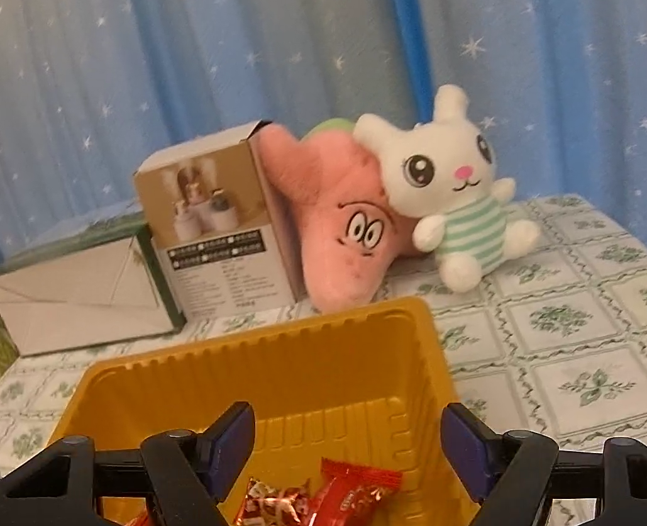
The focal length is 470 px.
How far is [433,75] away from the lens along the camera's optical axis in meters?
0.567

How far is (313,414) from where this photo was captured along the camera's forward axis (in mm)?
331

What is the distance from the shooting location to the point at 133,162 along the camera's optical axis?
0.827 metres

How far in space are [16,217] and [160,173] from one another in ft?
2.964

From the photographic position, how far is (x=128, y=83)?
763mm

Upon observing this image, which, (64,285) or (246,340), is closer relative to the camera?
(246,340)

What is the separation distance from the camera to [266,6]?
63.7cm

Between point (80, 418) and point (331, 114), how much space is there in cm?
52.1

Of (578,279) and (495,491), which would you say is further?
(578,279)

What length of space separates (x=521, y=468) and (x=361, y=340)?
24.1 cm

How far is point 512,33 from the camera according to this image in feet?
1.683

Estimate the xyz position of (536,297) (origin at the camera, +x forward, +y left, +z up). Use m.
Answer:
(0.394, -0.193, -0.029)

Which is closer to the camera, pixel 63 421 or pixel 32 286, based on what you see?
pixel 63 421

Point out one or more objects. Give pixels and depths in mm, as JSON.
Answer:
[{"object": "candy", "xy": [273, 502], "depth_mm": 251}, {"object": "red packet", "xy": [355, 497], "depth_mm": 231}]

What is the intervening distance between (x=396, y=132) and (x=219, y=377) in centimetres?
27.2

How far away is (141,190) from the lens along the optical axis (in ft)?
1.520

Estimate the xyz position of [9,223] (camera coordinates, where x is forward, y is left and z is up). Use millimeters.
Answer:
(1077, 861, 126)

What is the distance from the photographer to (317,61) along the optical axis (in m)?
0.643
